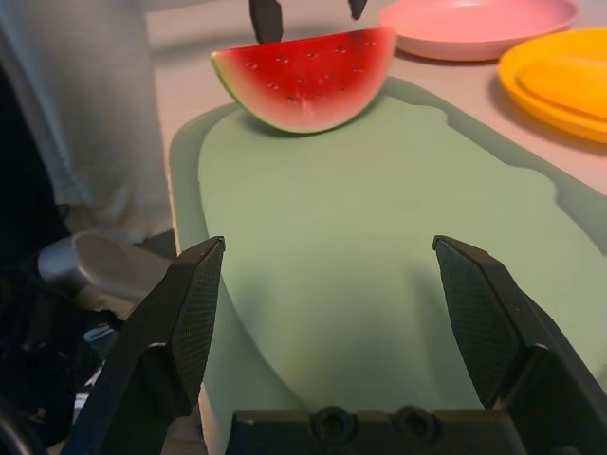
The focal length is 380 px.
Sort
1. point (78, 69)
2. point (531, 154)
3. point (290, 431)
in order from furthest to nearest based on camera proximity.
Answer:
point (78, 69), point (531, 154), point (290, 431)

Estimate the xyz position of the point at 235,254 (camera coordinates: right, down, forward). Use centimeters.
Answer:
(-3.6, 1.6, 21.4)

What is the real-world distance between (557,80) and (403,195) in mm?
170

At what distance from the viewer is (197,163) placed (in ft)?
0.946

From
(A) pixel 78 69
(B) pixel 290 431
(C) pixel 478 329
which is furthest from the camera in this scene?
(A) pixel 78 69

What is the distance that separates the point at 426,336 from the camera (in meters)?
0.162

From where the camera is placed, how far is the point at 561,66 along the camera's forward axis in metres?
0.288

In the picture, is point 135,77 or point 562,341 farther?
point 135,77

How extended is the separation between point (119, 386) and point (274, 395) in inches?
3.87

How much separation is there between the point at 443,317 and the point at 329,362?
0.181 ft

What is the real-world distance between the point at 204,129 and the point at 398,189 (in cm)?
18.3

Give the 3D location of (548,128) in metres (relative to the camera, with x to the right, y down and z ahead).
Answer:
(0.175, -0.069, 0.259)

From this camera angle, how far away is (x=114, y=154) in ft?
3.634

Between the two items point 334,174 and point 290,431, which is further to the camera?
point 334,174

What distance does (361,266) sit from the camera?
19.4 cm

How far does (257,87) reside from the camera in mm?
265

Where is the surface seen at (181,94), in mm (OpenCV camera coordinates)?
(-123, -140, 391)

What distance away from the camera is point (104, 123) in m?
1.045

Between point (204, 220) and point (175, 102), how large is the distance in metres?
0.194

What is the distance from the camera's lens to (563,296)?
165 millimetres

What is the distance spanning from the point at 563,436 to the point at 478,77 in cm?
32.6

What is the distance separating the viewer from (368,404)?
0.482 feet

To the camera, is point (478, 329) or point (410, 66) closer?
point (478, 329)
